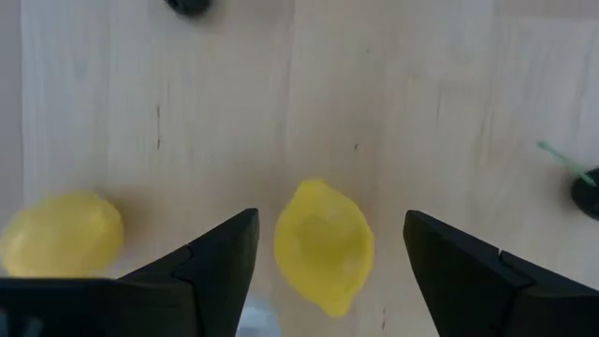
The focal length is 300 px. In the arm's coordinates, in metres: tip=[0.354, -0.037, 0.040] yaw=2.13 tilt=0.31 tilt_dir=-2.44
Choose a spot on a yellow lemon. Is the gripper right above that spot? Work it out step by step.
Yellow lemon: at (323, 234)
Going straight down, the gripper lands at: (330, 223)
Error right in the picture: about -0.003 m
Error up in the picture: about -0.004 m
Picture right, in the arm's axes = (cos(yaw), sin(yaw)) = (cos(2.13), sin(2.13)) = (-0.531, 0.848)
Picture up, in the arm's axes = (-sin(yaw), cos(yaw)) = (-0.848, -0.531)
Move = error right * picture right + error up * picture up = -0.003 * (-0.531, 0.848) + (-0.004) * (-0.848, -0.531) = (0.005, 0.000) m
New position = tip + move = (0.354, -0.037) + (0.005, 0.000) = (0.359, -0.037) m
Length of the move = sqrt(0.005^2 + 0.000^2) = 0.005 m
Lined up (within 0.02 m)? 0.005 < 0.02, so yes
